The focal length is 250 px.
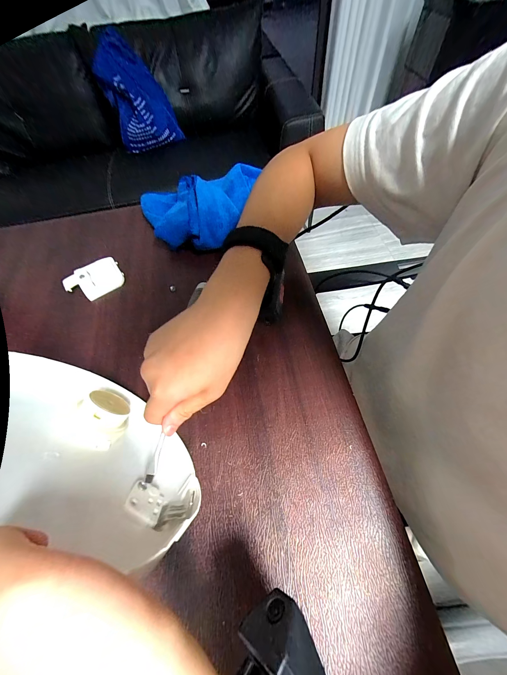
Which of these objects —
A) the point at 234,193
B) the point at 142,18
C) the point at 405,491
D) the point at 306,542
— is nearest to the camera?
the point at 306,542

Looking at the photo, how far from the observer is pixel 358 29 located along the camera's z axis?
1384 millimetres

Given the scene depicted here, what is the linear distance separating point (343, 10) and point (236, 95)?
2.658 feet

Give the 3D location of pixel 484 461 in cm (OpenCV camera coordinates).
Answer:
(16.7, 8.9, 18.0)

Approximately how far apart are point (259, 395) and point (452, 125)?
28.8 centimetres

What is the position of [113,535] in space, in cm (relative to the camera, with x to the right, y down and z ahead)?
(-9.0, 12.7, 16.0)

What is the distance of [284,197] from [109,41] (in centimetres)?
144.8

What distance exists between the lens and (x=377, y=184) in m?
0.24

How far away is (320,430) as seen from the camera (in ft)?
0.87

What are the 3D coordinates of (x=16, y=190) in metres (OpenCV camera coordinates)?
(-1.233, -0.764, 1.295)

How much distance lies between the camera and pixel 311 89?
1.64 metres

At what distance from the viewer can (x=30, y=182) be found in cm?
129.3

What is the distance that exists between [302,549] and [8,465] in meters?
0.23

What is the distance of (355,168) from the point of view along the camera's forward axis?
0.809ft

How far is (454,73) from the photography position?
0.627 feet

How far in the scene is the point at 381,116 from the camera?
0.23 metres

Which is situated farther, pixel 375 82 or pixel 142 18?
pixel 375 82

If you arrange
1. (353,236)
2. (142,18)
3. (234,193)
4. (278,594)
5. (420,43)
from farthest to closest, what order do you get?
(420,43) → (142,18) → (353,236) → (234,193) → (278,594)

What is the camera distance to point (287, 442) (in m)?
0.26

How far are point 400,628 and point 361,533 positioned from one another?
0.06 m

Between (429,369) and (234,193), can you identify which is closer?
(429,369)
